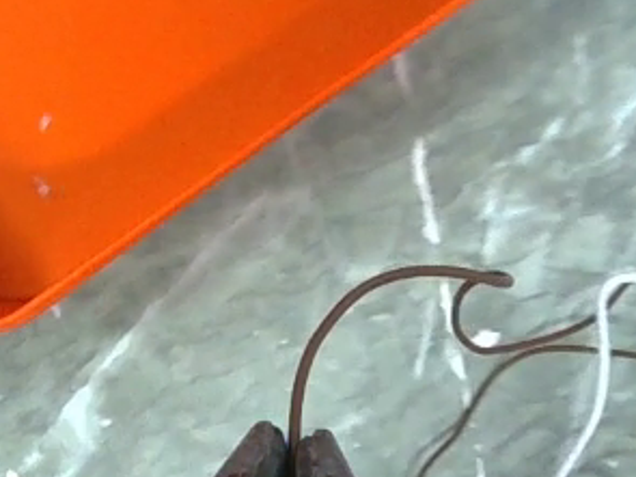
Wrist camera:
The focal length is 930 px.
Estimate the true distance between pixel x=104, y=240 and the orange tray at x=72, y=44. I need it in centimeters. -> Around 5.3 centimeters
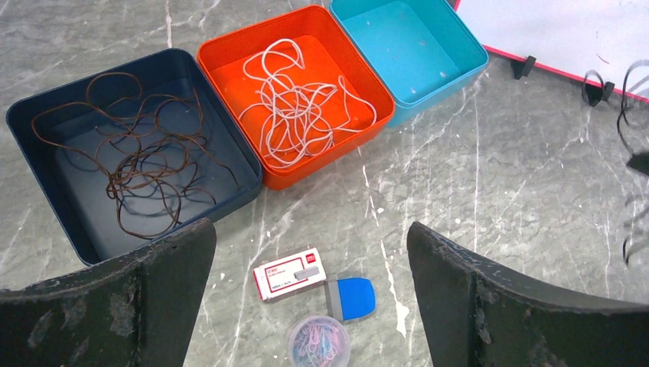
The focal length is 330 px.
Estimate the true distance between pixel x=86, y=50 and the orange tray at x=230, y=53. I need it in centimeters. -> Around 17.2 centimeters
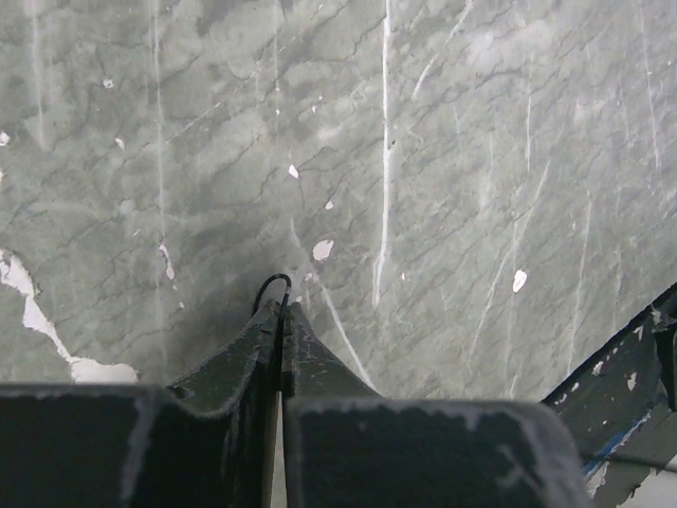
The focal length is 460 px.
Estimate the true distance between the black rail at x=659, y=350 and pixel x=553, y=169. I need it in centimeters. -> Around 16.2 centimeters
